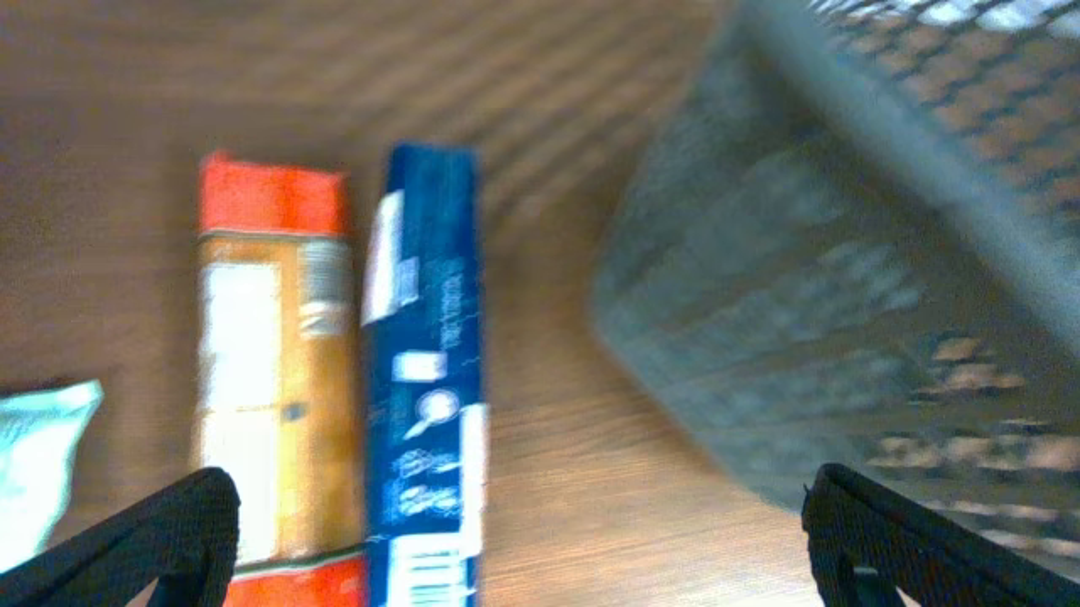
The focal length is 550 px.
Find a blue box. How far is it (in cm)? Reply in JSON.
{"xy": [422, 289], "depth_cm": 29.9}
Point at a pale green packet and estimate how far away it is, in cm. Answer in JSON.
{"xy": [43, 415], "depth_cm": 27.9}
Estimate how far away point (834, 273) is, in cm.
16.7
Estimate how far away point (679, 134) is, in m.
0.220
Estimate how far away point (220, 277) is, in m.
0.303
